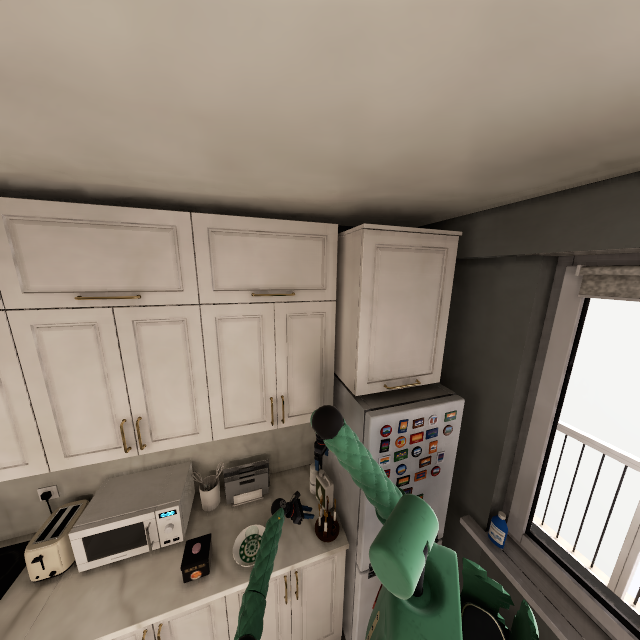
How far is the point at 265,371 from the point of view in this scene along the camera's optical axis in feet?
3.997

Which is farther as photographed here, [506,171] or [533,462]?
[533,462]

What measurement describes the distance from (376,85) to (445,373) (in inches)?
61.44

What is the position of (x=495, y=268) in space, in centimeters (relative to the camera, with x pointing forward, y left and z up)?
(118.8, -91.3, 26.8)

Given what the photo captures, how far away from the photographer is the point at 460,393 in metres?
1.425

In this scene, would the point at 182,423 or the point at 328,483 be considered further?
the point at 328,483

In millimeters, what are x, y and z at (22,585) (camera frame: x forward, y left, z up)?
(1114, 1452, -1296)

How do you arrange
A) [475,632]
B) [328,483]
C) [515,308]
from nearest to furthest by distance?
[475,632] < [515,308] < [328,483]

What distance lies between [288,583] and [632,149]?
86.64 inches

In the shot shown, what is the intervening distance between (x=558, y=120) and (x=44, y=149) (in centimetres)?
120.6

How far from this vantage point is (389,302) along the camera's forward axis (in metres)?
1.086

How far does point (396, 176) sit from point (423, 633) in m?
1.202

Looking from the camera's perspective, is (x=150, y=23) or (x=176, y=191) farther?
(x=176, y=191)

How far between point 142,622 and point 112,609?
0.169 meters

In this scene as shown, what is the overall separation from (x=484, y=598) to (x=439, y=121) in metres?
1.296

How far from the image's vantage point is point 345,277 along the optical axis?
1178mm

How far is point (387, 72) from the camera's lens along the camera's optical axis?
0.353 meters

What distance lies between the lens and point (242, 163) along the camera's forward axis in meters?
0.659

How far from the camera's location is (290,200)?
999 mm

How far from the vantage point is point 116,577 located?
1147 millimetres

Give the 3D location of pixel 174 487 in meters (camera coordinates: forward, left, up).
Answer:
(1.341, 0.855, -0.984)

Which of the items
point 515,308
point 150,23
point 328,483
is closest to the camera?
point 150,23

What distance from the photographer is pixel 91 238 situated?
0.893m
